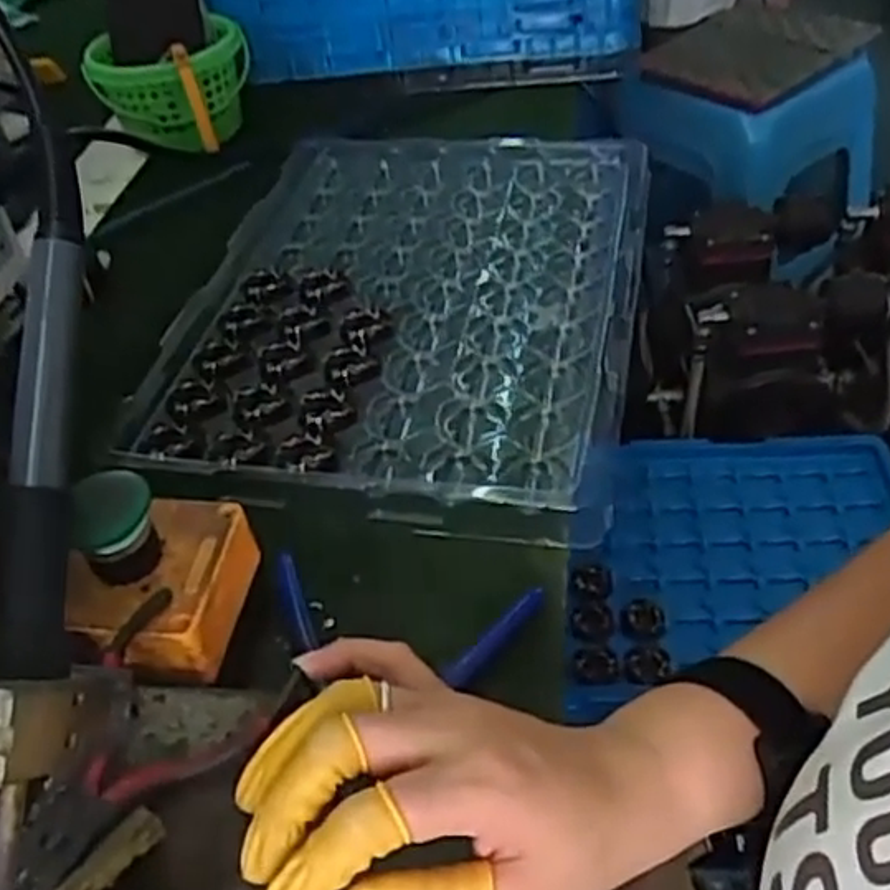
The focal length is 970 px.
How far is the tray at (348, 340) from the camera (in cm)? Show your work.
Opposite edges: (124, 402), (624, 402)
True span: about 31.5 cm
Apparent span = 624 - 124 = 500 px
Distance = focal length * true span / apparent span = 970 * 31.5 / 500 = 61.1 cm
